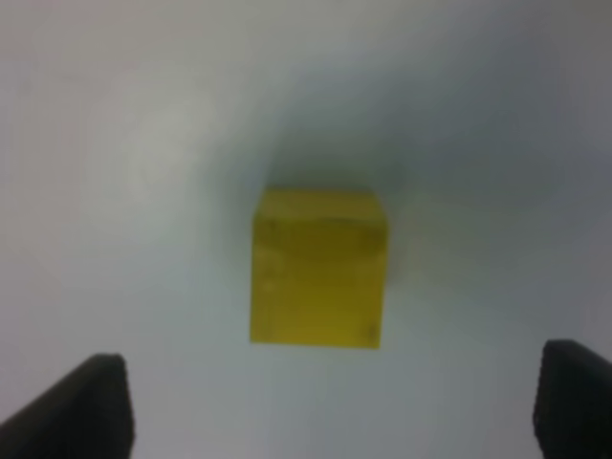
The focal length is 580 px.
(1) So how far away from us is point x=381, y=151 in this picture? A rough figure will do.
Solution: Somewhere near 20cm.
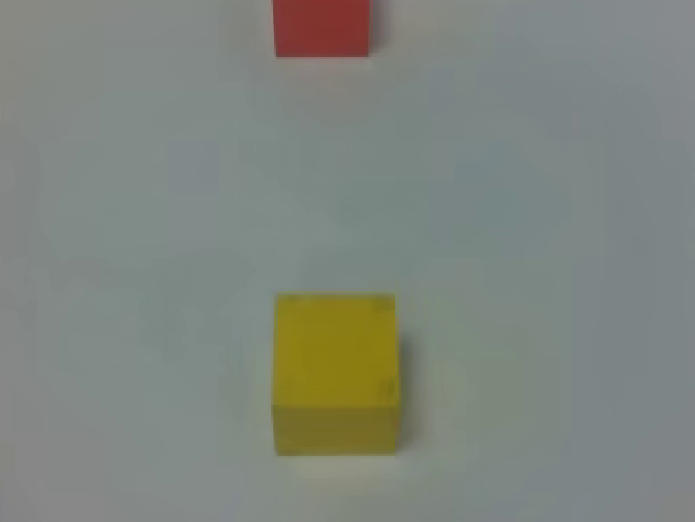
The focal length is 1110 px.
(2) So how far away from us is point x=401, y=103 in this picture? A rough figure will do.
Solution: Somewhere near 46cm.
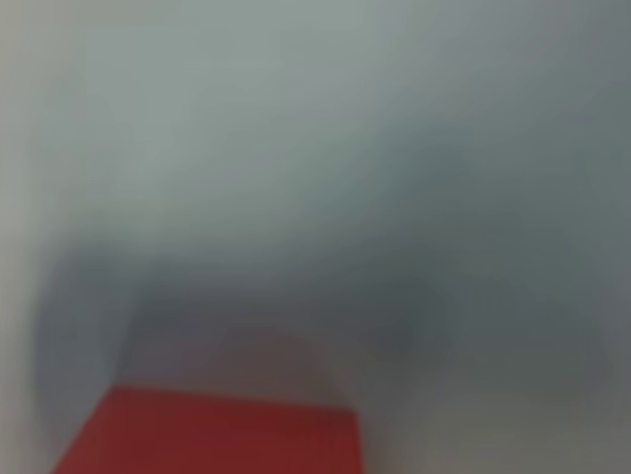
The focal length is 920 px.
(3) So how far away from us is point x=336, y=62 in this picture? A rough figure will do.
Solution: Somewhere near 14cm.
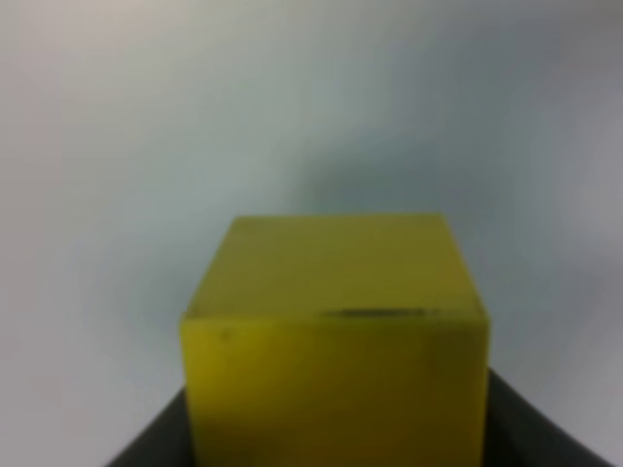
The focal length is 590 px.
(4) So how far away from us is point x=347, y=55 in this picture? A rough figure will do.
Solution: Somewhere near 15cm.
